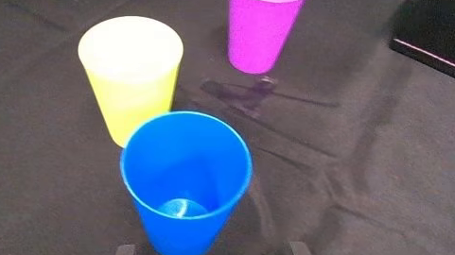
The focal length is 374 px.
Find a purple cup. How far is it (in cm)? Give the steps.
Location: (265, 13)
Edges: (229, 1), (290, 30)
Size in the image = √((290 - 229)² + (30 - 1)²) = 68 px
Actual size ≈ 5.7 cm
Depth = focal length · actual size / size in the image = 374 · 5.7 / 68 = 31.4 cm
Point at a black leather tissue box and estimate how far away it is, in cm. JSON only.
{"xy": [449, 16], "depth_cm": 32.8}
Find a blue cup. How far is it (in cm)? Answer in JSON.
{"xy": [185, 182], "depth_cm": 24.5}
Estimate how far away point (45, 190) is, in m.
0.26
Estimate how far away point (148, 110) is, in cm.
24.5
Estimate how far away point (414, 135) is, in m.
0.31
